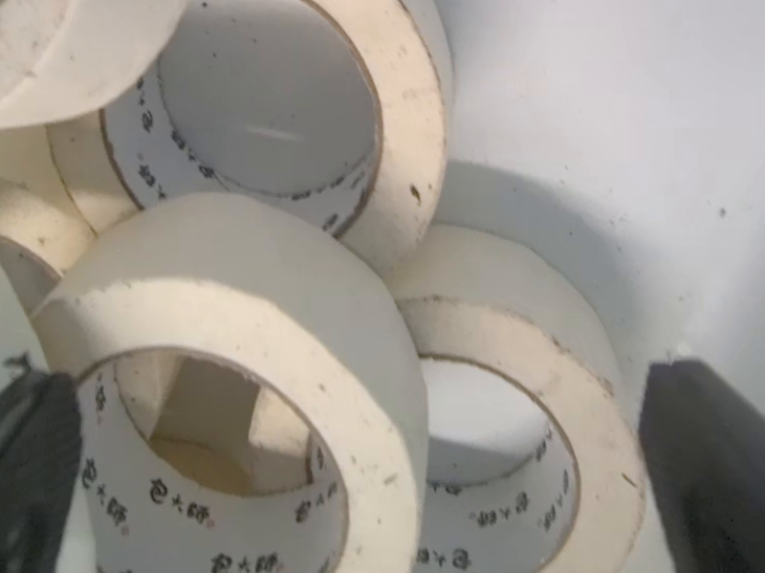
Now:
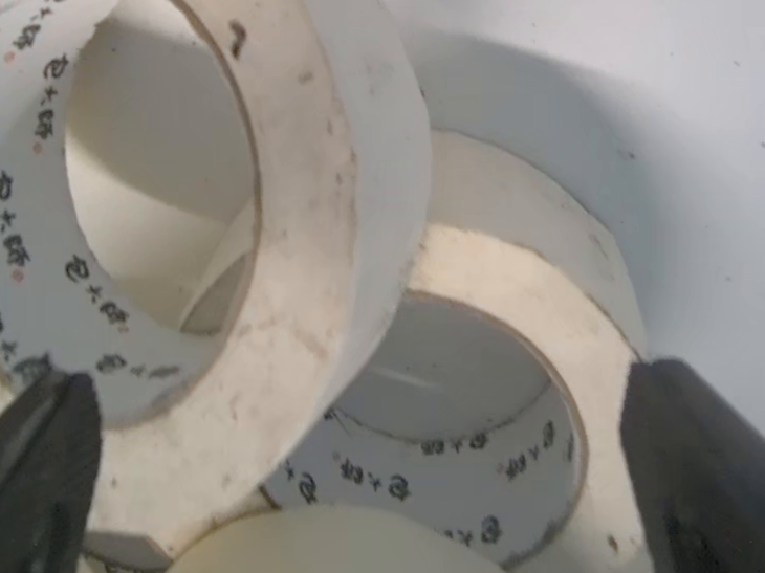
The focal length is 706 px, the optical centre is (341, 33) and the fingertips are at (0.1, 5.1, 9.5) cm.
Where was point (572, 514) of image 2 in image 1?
[378, 173]
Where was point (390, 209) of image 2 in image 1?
out of view
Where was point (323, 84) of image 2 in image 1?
out of view
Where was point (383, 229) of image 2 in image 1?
out of view
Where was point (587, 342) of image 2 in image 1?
out of view
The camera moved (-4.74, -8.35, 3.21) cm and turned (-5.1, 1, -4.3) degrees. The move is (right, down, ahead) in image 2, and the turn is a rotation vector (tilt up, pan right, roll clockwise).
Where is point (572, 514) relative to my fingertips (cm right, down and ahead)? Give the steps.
Match in image 1: (378, 173)
Lens distortion: small
Corrected for the turn = (378, 173) rotated by (5.1, -1, 4.3) degrees = (357, 111)
Disparity in y = 111 - 514 = -403 px
Pixels from centre = 111 - 33 = 78 px
Depth = (focal length * move down - pixels from centre * move ahead) / disparity = (706 * (-8.35) - 78 * 3.21) / (-403) = (-5895.1 - 250.38) / (-403) = -6145.48 / (-403) = 15.2 cm
Right of the camera: about 5.0 cm
Down from the camera: about 9.7 cm
From the fingertips = (right, down, depth) - fingertips = (5.0, 9.7, 15.2) - (0.1, 5.1, 9.5) = (4.9, 4.6, 5.7) cm
If I closed now, would that point be between the fingertips? no
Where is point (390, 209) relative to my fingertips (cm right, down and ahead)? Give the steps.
Match in image 1: out of view, so can't triangulate
Depth: about 12.0 cm
Right of the camera: about 0.8 cm
Down from the camera: about 2.8 cm
From the fingertips = (right, down, depth) - fingertips = (0.8, 2.8, 12.0) - (0.1, 5.1, 9.5) = (0.7, -2.3, 2.5) cm
If I closed now, would that point be between the fingertips? no
